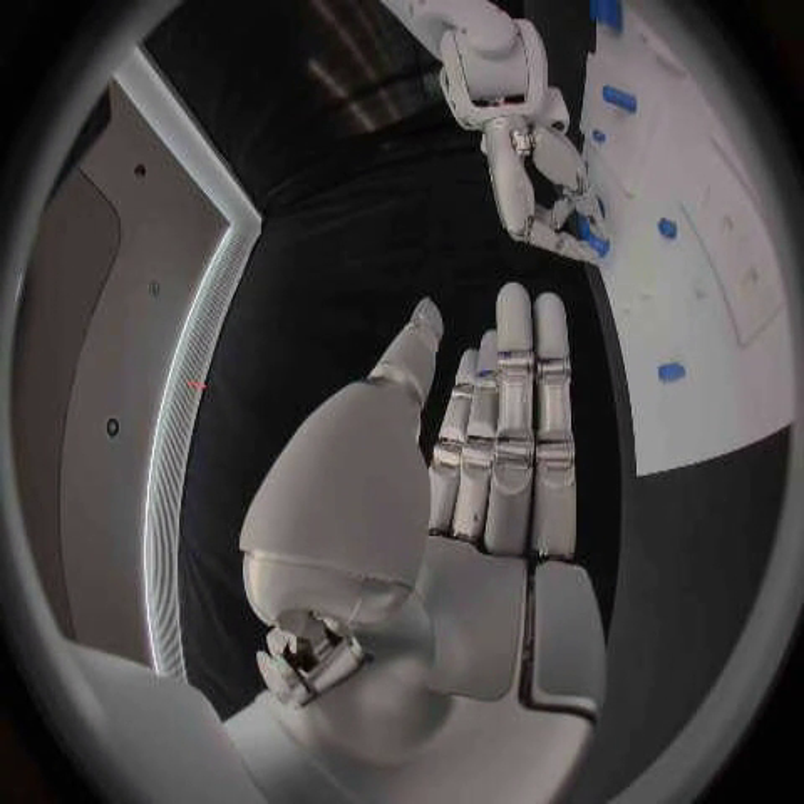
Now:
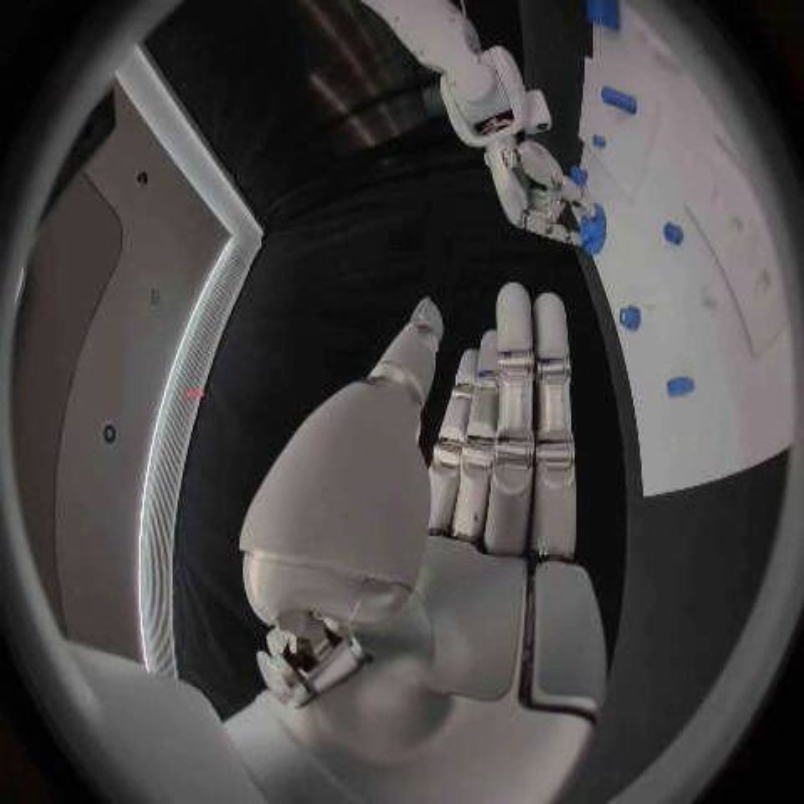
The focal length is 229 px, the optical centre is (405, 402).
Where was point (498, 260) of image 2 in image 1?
[497, 247]
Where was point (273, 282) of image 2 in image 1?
[273, 269]
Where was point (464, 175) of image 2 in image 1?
[463, 160]
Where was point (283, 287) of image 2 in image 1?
[283, 274]
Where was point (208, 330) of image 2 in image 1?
[208, 320]
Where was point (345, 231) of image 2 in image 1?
[345, 218]
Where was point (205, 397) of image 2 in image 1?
[207, 388]
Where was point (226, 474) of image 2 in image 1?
[230, 462]
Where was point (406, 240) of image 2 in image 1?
[405, 226]
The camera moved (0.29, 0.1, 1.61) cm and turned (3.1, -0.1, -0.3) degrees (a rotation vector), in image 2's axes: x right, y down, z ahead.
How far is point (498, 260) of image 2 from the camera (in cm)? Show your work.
In image 1: (497, 247)
Lens distortion: too large to triangulate
Depth by eye ≈ 72.9 cm
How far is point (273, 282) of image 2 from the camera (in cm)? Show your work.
In image 1: (273, 269)
Lens distortion: too large to triangulate
Depth by eye ≈ 110.1 cm
